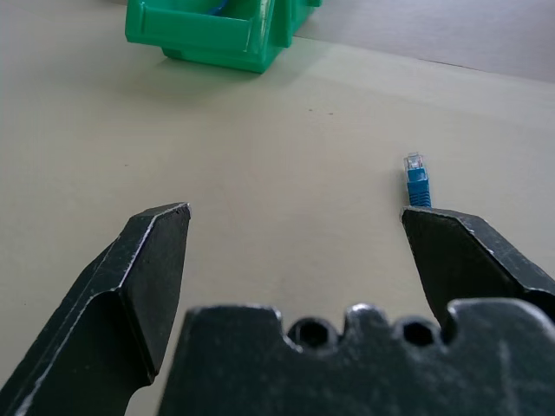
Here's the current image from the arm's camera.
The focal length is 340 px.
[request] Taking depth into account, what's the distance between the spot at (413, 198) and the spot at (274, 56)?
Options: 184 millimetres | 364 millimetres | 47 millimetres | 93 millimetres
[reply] 184 millimetres
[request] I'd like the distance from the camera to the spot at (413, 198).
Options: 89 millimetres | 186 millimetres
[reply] 186 millimetres
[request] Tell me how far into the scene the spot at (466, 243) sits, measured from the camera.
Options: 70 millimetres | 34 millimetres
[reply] 70 millimetres
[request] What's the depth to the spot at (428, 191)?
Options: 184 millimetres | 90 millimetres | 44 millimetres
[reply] 184 millimetres
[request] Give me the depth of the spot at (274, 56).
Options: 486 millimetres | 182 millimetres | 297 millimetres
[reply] 297 millimetres
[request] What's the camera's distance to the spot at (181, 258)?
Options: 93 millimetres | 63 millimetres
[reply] 93 millimetres
